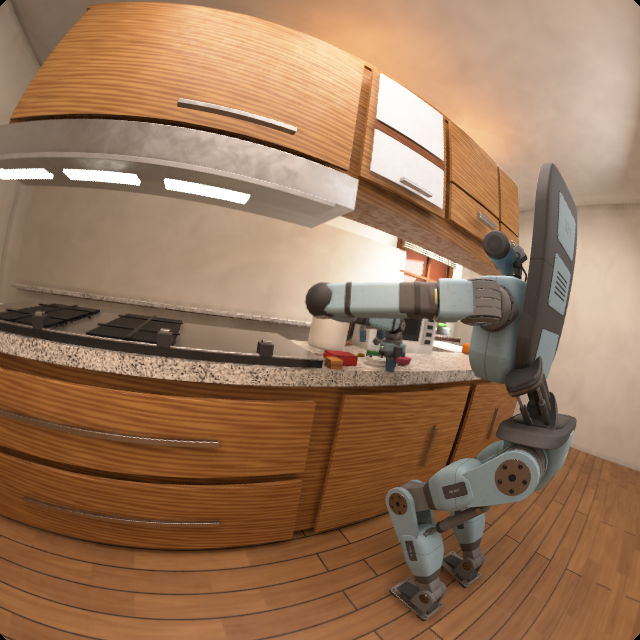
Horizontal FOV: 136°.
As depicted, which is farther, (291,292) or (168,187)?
(291,292)

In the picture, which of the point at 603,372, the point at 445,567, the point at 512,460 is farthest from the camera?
the point at 603,372

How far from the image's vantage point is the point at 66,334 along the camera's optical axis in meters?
0.54

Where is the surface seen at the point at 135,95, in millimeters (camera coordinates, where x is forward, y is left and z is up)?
(586, 688, 838)

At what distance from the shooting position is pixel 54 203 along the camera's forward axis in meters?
1.42

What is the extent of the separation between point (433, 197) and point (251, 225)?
5.423ft

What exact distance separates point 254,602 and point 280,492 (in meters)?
0.50

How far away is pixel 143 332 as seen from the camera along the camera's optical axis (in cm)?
73.8

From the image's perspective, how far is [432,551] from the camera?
2.116 ft

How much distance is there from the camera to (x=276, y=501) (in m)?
0.89

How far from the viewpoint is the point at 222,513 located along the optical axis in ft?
2.60

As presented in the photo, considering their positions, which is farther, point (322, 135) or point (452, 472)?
point (322, 135)

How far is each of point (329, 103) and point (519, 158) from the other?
7.523 ft

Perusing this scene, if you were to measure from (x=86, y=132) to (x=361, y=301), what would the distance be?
1072 mm

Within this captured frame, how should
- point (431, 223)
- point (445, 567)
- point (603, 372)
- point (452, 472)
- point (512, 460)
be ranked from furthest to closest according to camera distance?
1. point (603, 372)
2. point (431, 223)
3. point (445, 567)
4. point (452, 472)
5. point (512, 460)

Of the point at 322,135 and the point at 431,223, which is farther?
the point at 431,223

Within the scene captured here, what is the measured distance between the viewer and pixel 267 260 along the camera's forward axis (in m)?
2.44

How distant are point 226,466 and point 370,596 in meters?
0.83

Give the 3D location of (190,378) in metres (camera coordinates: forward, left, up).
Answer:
(0.708, 0.375, -0.169)

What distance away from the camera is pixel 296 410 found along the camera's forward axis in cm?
87.9

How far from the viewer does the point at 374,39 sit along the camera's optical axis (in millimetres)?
1070

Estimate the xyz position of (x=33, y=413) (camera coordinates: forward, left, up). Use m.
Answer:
(0.466, 0.905, -0.295)

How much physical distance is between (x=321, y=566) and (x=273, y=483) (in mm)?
503
